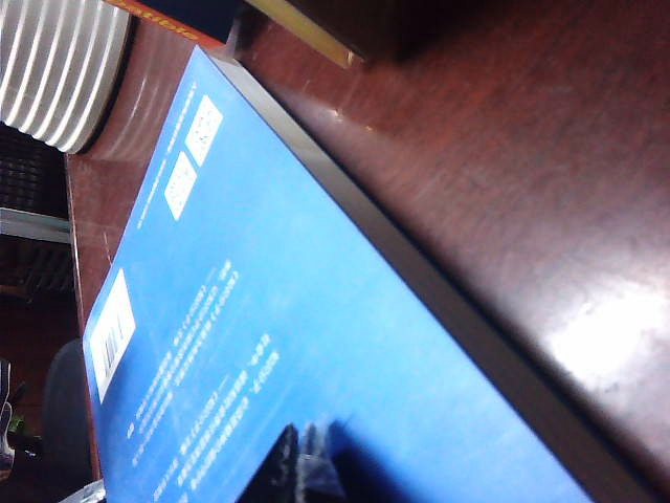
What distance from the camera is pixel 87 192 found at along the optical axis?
37.7 cm

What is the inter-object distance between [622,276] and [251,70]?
0.539 feet

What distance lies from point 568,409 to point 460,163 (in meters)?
0.058

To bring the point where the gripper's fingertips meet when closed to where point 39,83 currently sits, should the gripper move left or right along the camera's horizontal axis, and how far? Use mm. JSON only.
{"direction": "left", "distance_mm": 197}

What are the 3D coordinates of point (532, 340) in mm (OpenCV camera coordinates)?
(38, 18, 95)

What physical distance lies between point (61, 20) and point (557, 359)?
14.37 inches

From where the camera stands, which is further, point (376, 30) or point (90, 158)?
point (90, 158)

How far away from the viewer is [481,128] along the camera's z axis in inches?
4.34

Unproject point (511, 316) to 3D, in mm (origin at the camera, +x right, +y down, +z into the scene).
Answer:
(35, 14, 99)

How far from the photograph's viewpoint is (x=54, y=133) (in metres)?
0.360

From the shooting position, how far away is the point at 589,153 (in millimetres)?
91

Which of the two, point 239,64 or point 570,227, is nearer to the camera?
point 570,227

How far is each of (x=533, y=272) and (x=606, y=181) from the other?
0.022 meters

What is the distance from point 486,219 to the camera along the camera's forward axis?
107mm

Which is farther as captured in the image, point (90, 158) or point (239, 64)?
point (90, 158)

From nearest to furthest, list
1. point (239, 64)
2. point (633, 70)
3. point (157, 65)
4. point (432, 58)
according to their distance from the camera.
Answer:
point (633, 70)
point (432, 58)
point (239, 64)
point (157, 65)

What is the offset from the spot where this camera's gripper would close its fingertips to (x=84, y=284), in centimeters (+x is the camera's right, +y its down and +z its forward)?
(-17.8, -1.2, 25.2)

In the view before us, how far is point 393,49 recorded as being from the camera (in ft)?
0.443

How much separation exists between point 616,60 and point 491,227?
39 millimetres

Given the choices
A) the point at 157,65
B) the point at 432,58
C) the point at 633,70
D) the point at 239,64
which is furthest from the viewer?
the point at 157,65

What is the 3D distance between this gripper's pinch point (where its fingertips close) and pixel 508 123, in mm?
80

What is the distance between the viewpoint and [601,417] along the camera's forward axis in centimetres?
8.4

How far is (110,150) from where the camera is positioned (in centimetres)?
34.3

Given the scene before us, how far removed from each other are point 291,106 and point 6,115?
0.284m

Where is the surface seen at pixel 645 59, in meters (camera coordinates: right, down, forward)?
(0.055, -0.034, 0.086)

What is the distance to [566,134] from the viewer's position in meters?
0.095
